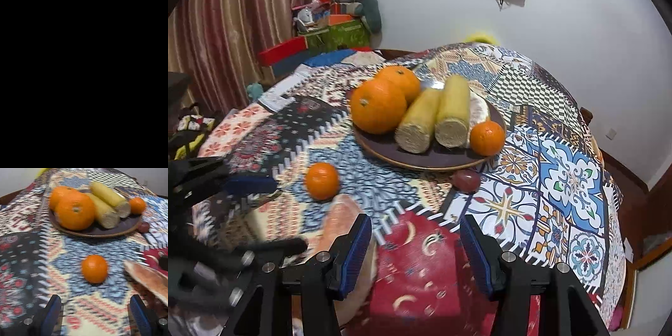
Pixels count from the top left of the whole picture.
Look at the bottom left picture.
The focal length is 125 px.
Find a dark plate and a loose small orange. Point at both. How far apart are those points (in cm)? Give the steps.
Dark plate: at (124, 226), depth ≈ 21.4 cm
Loose small orange: at (95, 269), depth ≈ 13.9 cm
Offset in the image plane ≈ 9.0 cm
Depth offset = 21.4 − 13.9 = 7.5 cm
Straight-line distance = √(offset in the image plane² + depth offset²) = √(9.0² + 7.5²) = 11.7 cm
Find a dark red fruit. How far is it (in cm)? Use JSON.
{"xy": [143, 226], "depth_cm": 20.9}
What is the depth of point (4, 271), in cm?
13.8
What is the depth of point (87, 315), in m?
0.122
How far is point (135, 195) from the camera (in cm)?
31.5
